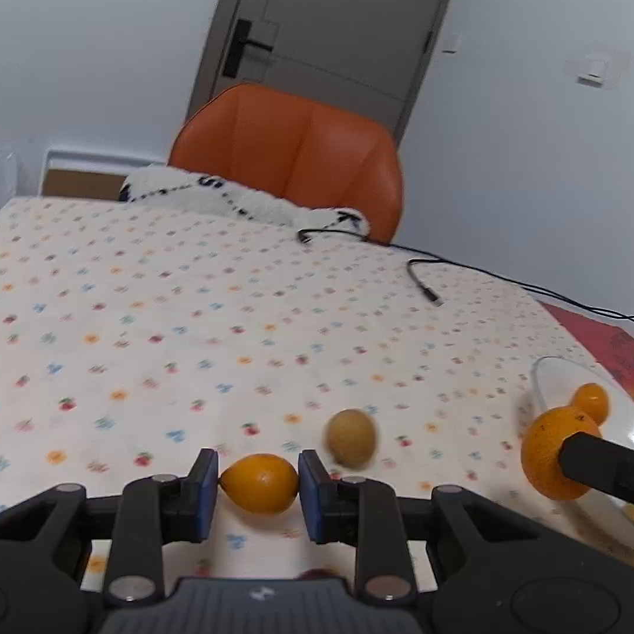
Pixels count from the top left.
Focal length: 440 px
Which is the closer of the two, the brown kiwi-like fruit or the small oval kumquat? The small oval kumquat
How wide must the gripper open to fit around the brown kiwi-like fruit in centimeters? 2.7 cm
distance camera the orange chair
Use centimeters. 83.9 cm
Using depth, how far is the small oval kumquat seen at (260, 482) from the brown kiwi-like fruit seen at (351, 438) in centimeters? 6.9 cm
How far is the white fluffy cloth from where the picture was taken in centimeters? 75.0 cm
